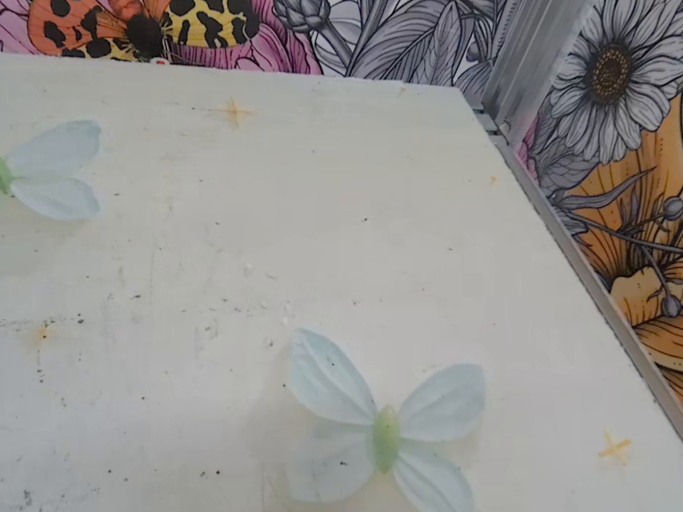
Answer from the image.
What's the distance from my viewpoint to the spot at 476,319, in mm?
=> 278 mm
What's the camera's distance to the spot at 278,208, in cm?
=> 30.3 cm
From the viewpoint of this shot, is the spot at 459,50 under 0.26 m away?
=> No
